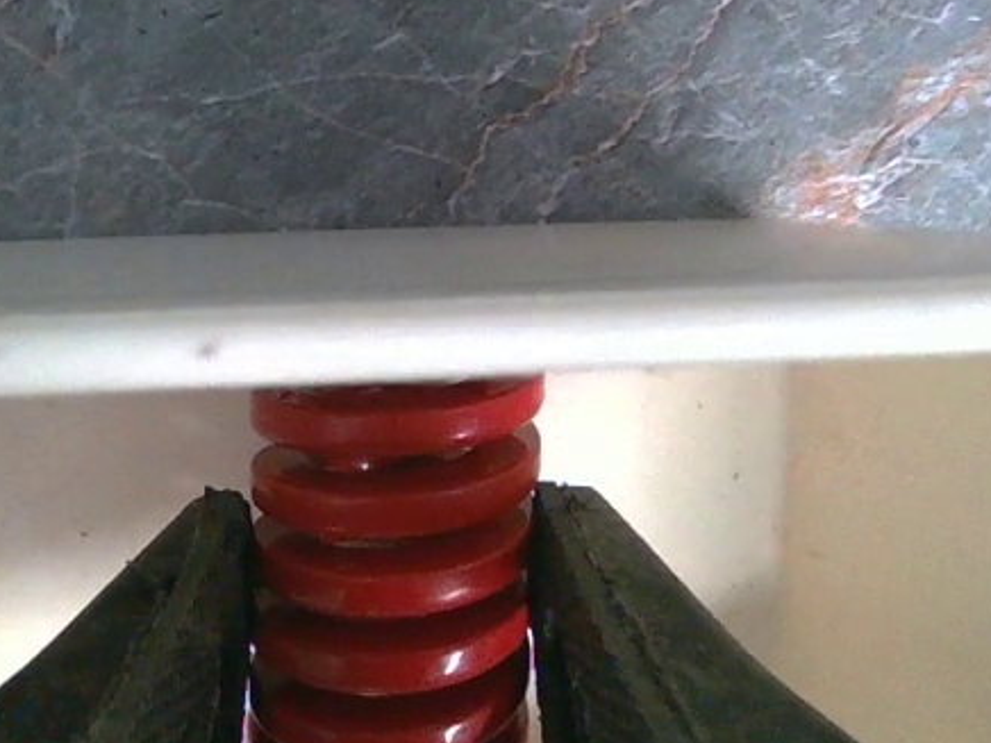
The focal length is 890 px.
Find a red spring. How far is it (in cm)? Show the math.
Position in the image: (394, 491)
Opposite edges: (267, 587), (524, 589)
Span in the image = sqrt((524 - 267)**2 + (589 - 587)**2) = 257 px
True span ~ 2.5 cm
Depth = focal length * true span / span in the image = 890 * 2.5 / 257 = 8.7 cm
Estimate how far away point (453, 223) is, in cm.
10.6
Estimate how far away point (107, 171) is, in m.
0.10
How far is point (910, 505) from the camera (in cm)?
10.5
